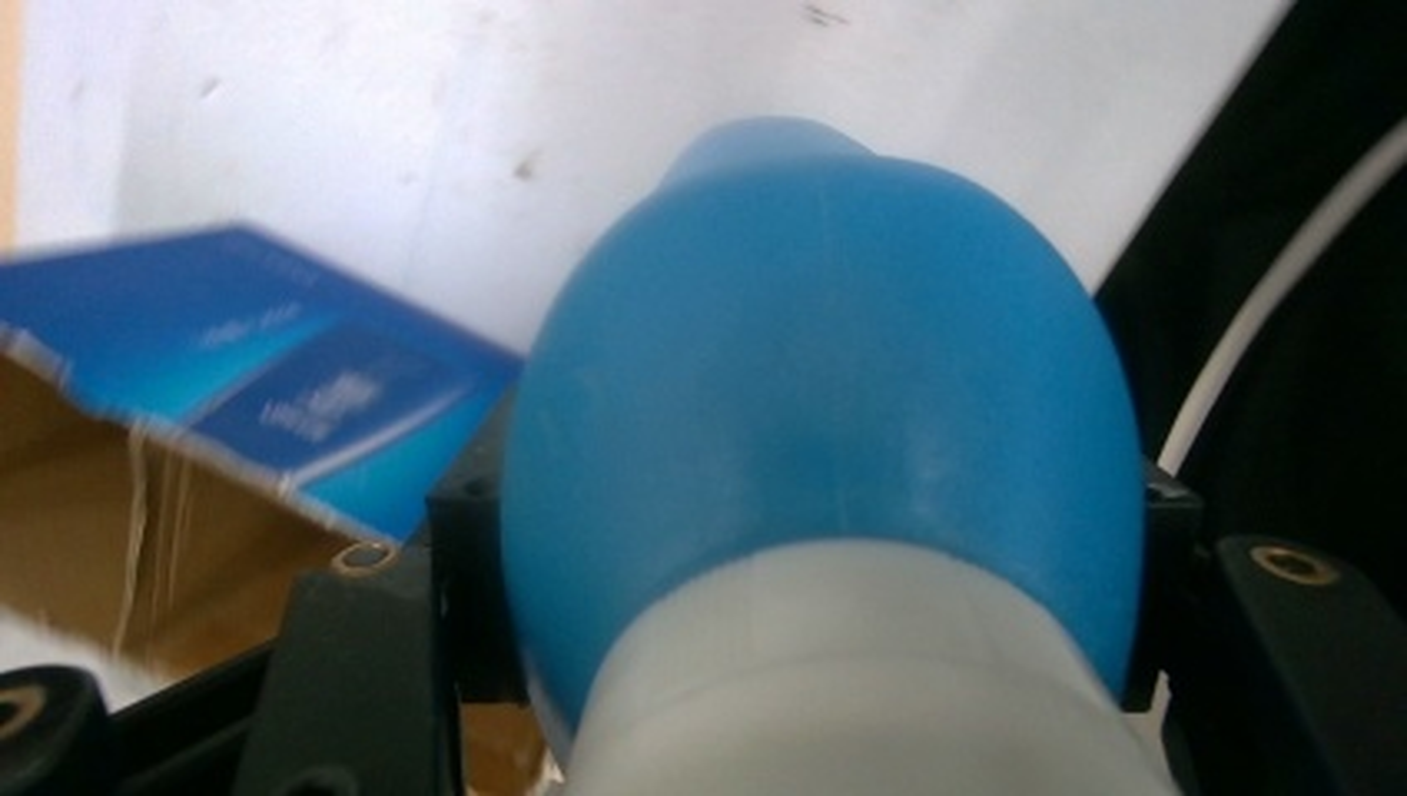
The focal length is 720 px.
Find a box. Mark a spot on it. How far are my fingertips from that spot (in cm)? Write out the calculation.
Where the fingertips would meet: pixel (765, 446), depth: about 11.4 cm
Box: pixel (247, 406), depth: about 24.0 cm
Forward = object depth - fingertip depth = 24.0 - 11.4 = 12.6 cm
Right of the fingertips: about -16.3 cm
Down from the fingertips: about -0.5 cm
Straight-line distance = sqrt(forward^2 + right^2 + down^2) = sqrt(12.6^2 + (-16.3)^2 + (-0.5)^2) = 20.6 cm
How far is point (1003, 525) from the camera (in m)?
0.063
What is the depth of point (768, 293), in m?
0.068
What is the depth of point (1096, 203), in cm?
30.8
